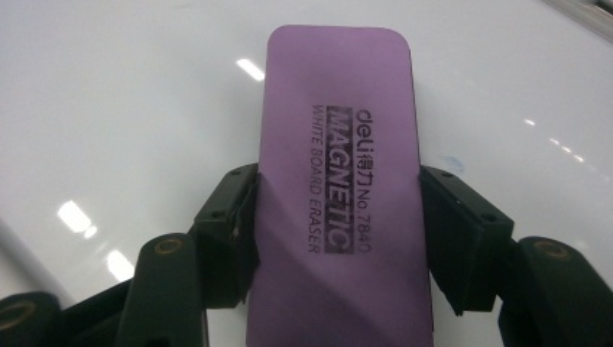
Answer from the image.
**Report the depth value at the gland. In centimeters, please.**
I can't tell, because I don't see any gland.

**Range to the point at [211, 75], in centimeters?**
13.9 centimetres

